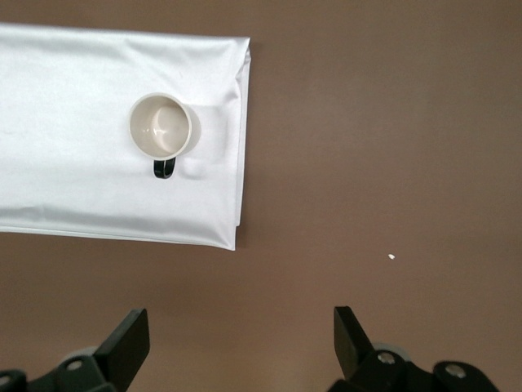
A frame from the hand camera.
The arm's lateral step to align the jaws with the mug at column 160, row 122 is 15.8 cm to the left.
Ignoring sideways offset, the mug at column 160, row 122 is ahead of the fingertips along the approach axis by 38.6 cm.
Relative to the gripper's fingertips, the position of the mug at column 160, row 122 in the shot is higher.
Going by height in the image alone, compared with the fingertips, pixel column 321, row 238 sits higher.
